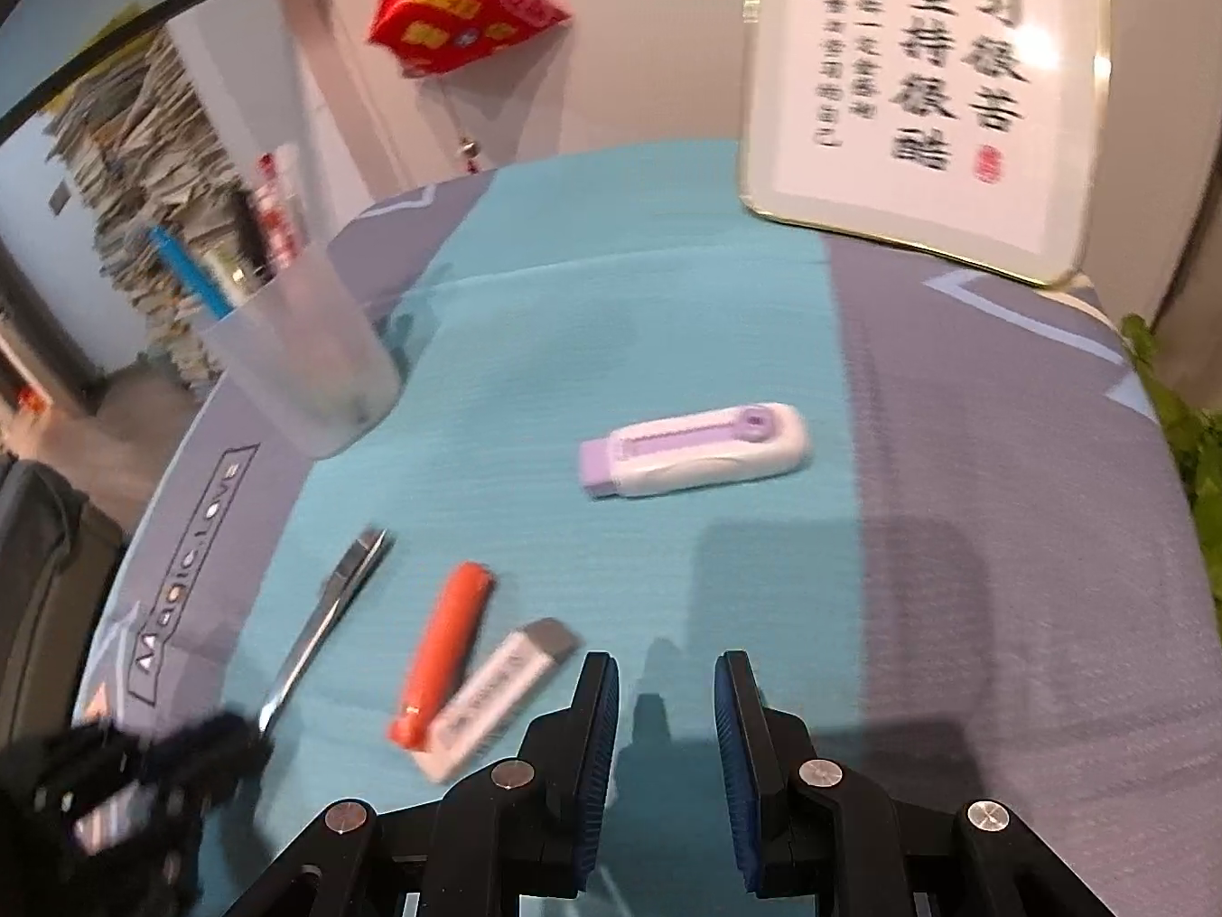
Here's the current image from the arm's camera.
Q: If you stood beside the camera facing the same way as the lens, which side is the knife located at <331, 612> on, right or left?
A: left
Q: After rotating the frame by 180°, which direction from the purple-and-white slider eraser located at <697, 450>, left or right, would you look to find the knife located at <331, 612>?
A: right
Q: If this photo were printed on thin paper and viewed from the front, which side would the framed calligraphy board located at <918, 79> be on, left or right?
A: right
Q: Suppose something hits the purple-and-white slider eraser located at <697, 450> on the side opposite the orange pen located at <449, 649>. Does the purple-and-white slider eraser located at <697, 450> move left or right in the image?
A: left
